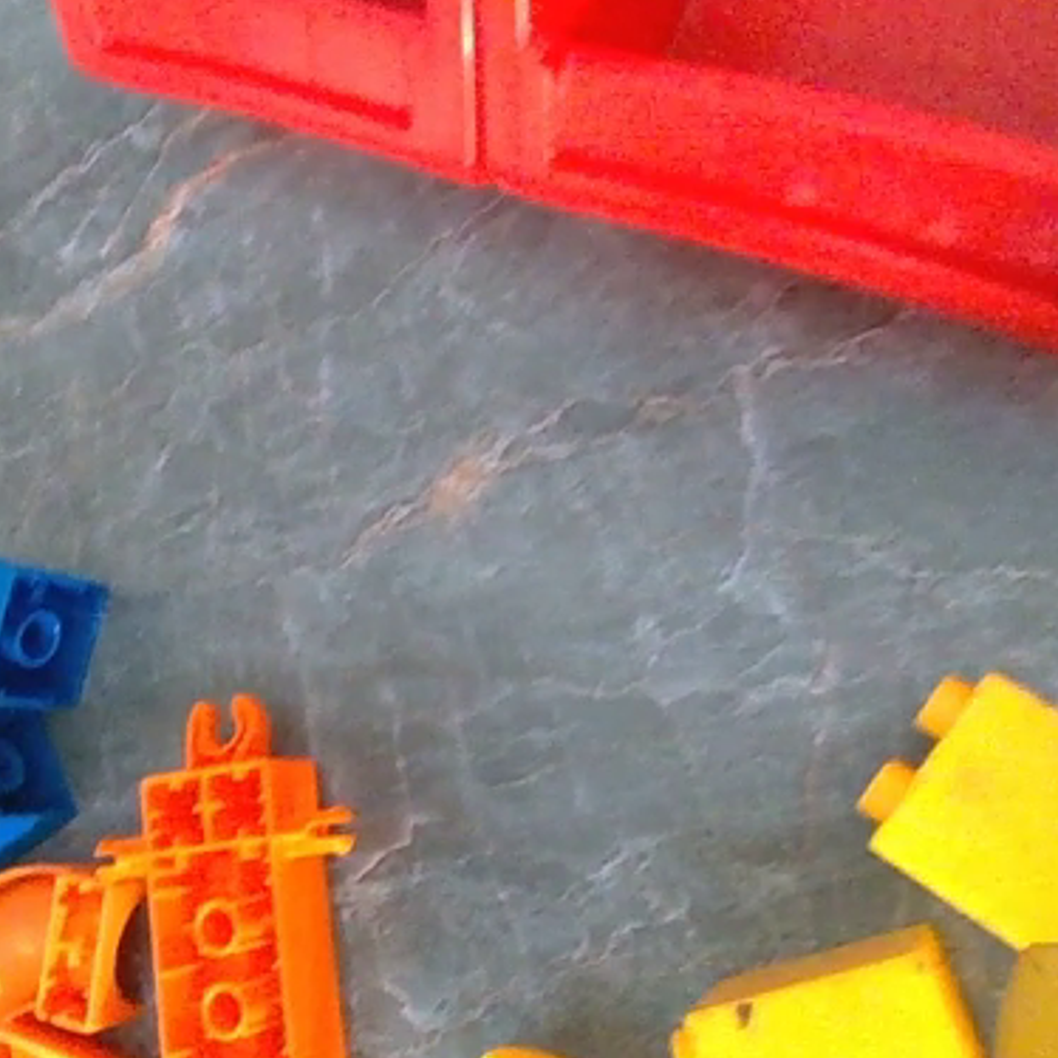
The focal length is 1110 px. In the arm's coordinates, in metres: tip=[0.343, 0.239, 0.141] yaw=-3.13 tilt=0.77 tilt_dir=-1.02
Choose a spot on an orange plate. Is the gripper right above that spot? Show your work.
Orange plate: pixel (233, 988)
Spot straight below the gripper: (741, 885)
Gap right in the picture ≈ -0.093 m
Gap up in the picture ≈ -0.021 m
Picture right, in the arm's axes = (cos(yaw), sin(yaw)) = (cos(-3.13), sin(-3.13)) = (-1.000, -0.012)
Picture up, in the arm's axes = (-sin(yaw), cos(yaw)) = (0.012, -1.000)
Move = gap right · picture right + gap up · picture up = -0.093 · (-1.000, -0.012) + (-0.021) · (0.012, -1.000) = (0.093, 0.022) m
Target = tip + move = (0.343, 0.239) + (0.093, 0.022) = (0.436, 0.261) m
Length of the move = √(0.093² + 0.022²) = 0.096 m
Lined up (within 0.02 m)? 0.096 ≥ 0.02, so no
